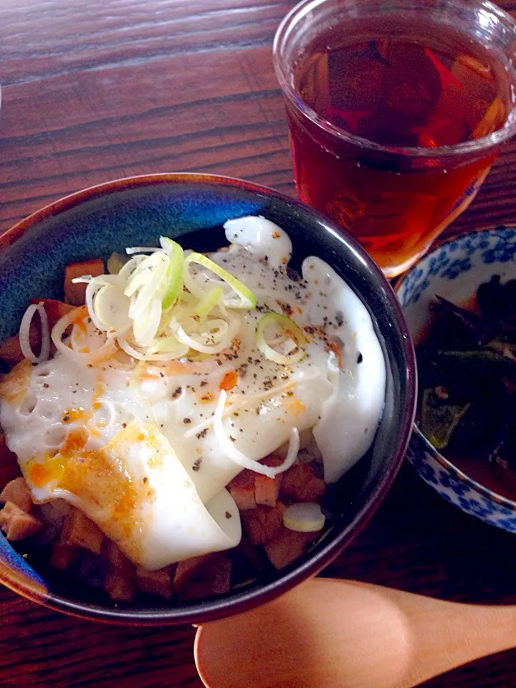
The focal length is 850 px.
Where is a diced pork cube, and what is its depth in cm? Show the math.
Location: (287, 547)
Opposite edges: (269, 557), (312, 532)
Apparent span = √((312 − 269)² + (557 − 532)²) = 50 px
Actual span ≈ 1.4 cm
Depth = focal length × actual span / apparent span = 850 × 1.4 / 50 = 23.8 cm
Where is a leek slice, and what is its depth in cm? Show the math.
Location: (285, 336)
Opposite edges: (261, 317), (300, 360)
Apparent span = √((300 − 261)² + (360 − 317)²) = 58 px
Actual span ≈ 1.8 cm
Depth = focal length × actual span / apparent span = 850 × 1.8 / 58 = 26.4 cm
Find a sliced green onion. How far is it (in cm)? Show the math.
Location: (229, 279)
Opposite edges: (190, 253), (255, 307)
Apparent span = √((255 − 190)² + (307 − 253)²) = 85 px
Actual span ≈ 2.6 cm
Depth = focal length × actual span / apparent span = 850 × 2.6 / 85 = 26.0 cm
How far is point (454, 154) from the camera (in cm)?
24.6
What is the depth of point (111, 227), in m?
0.27
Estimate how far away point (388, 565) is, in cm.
26.2
